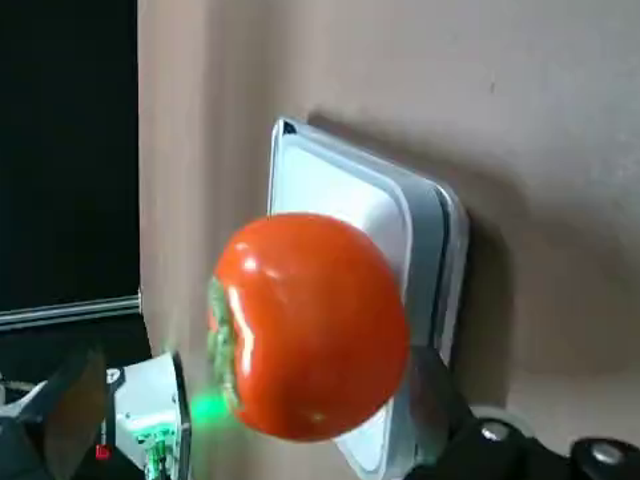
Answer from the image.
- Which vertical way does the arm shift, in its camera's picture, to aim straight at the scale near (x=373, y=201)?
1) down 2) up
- 2) up
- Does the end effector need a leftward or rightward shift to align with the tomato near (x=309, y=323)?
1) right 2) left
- 1) right
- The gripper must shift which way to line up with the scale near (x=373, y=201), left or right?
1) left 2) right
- 2) right
